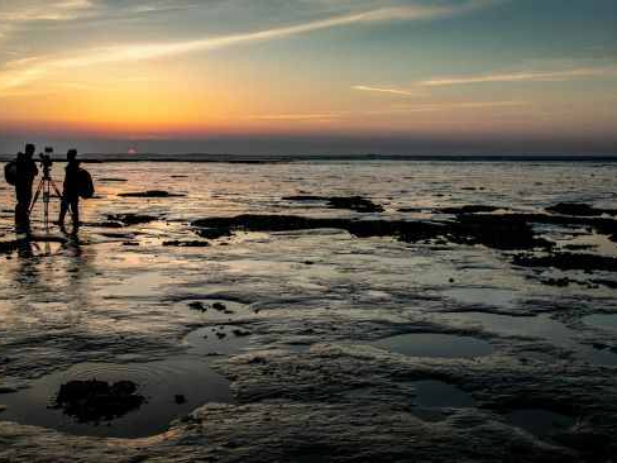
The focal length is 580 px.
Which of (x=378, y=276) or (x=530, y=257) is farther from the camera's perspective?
(x=530, y=257)

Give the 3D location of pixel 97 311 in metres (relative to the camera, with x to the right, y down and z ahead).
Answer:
(-4.50, 1.72, 12.27)

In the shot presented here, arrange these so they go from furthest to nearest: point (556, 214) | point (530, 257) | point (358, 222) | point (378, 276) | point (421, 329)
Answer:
point (556, 214)
point (358, 222)
point (530, 257)
point (378, 276)
point (421, 329)

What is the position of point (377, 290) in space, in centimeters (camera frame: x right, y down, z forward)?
(178, 152, 1527)

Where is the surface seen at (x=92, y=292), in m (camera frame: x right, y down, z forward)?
(-5.25, 1.49, 13.95)

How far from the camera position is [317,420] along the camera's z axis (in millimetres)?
7256

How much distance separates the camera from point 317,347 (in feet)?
34.0

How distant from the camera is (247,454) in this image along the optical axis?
629 centimetres

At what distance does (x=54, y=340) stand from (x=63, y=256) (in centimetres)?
959

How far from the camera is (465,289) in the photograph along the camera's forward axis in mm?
15777

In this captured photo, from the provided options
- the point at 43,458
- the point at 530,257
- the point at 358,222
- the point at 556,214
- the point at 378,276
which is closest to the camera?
the point at 43,458

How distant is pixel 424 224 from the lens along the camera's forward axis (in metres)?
30.1

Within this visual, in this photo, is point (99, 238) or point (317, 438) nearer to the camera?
point (317, 438)

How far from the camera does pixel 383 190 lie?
2533 inches

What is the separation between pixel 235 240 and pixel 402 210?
18071 mm

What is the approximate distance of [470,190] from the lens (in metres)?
64.7

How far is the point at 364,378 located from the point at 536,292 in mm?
8325

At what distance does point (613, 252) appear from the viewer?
23007mm

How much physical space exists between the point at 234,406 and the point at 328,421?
1.28 metres

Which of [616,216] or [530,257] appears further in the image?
[616,216]

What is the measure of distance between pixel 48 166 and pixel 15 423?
2381cm

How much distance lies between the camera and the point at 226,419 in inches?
284

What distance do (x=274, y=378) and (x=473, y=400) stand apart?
111 inches
